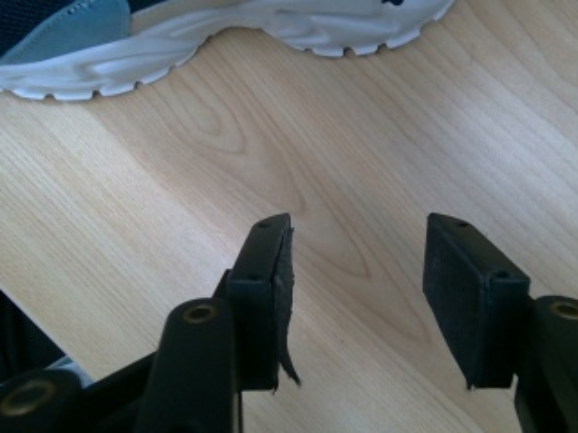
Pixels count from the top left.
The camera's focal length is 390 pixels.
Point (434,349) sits 16.8 cm from the camera.
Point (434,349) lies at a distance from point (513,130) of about 10.2 cm.
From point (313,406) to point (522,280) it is 13.3 cm.
